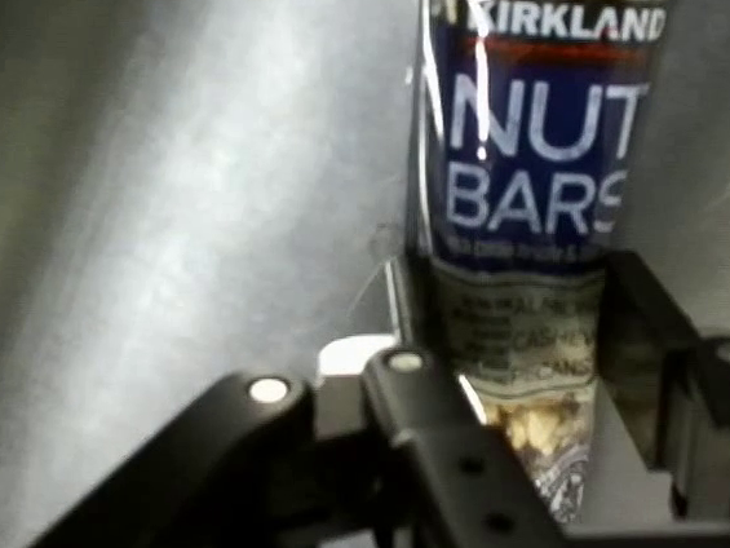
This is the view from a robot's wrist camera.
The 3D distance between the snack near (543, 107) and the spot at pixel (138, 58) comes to 68 mm.
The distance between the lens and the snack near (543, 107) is 139 mm.
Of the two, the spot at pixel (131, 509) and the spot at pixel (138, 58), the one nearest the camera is the spot at pixel (131, 509).
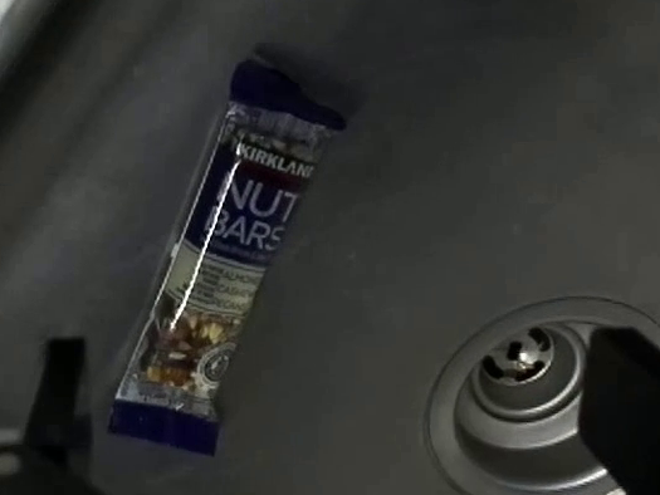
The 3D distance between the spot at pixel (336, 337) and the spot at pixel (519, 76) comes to 126 mm.
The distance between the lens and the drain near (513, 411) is 456 mm.
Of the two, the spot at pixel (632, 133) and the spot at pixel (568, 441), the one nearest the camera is the spot at pixel (632, 133).
